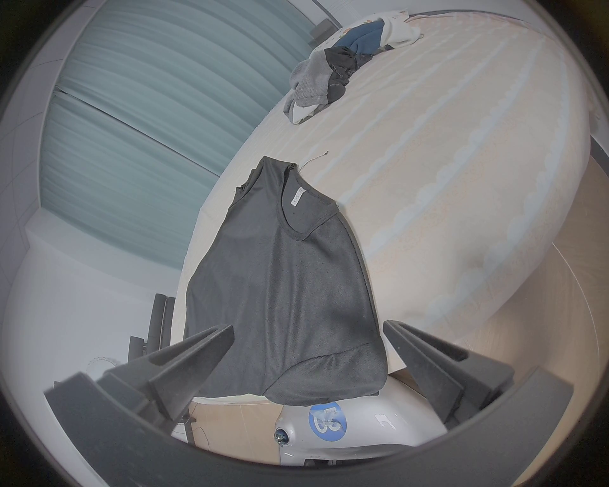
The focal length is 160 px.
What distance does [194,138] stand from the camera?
1151 mm

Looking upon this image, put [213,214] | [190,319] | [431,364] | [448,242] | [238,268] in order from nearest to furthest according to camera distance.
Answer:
1. [431,364]
2. [448,242]
3. [238,268]
4. [190,319]
5. [213,214]

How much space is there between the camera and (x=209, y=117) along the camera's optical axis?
1.078 m

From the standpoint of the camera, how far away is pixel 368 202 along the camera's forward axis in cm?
16.9

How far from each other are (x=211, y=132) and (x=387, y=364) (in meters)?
1.769

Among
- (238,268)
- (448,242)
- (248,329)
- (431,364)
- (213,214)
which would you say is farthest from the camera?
(213,214)

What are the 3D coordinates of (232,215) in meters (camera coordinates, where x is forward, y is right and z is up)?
(0.462, -0.212, 0.083)

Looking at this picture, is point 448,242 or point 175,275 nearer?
point 448,242

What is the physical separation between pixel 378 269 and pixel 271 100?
1.687 meters

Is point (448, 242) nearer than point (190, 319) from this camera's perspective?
Yes

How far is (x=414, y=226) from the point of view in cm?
12.5

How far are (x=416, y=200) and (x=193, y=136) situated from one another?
1.741 m

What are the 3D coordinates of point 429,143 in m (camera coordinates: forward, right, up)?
(0.134, 0.135, 0.108)

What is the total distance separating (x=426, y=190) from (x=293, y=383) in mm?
230

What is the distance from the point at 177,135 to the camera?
106.5cm

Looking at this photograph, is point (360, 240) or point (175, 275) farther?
point (175, 275)

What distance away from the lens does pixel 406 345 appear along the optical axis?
0.209ft

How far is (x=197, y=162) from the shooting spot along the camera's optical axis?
1.303 m

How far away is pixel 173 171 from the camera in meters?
1.283

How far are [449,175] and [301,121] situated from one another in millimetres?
435

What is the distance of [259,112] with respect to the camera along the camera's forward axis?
3.942ft

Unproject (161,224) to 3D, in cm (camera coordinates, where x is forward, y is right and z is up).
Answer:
(162.8, -175.7, 24.3)

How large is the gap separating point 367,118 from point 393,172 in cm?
14.3
